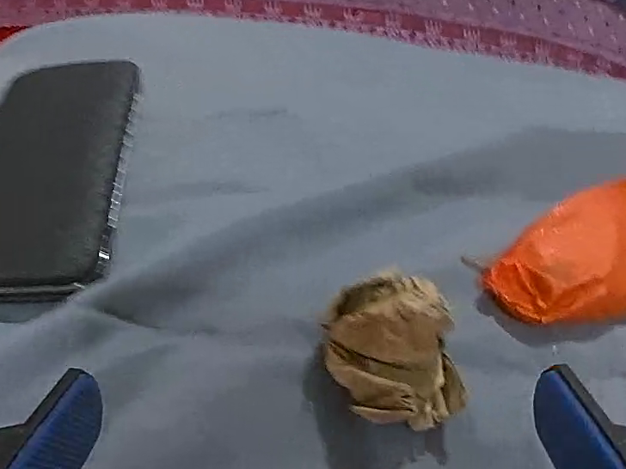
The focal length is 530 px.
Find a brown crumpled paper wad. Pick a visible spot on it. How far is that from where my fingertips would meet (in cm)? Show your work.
Where the fingertips would meet: at (312, 363), depth ≈ 13.1 cm
Brown crumpled paper wad: at (391, 354), depth ≈ 15.4 cm
Ahead = object depth - fingertip depth = 15.4 - 13.1 = 2.3 cm
Right of the fingertips ≈ 2.3 cm
Down from the fingertips ≈ 0.4 cm
Distance = √(ahead² + right² + down²) = √(2.3² + 2.3² + 0.4²) = 3.3 cm
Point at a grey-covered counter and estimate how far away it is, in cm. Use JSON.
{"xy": [228, 159], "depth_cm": 24.4}
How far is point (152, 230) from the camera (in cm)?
21.0
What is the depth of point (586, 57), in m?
0.929
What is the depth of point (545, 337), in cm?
19.4
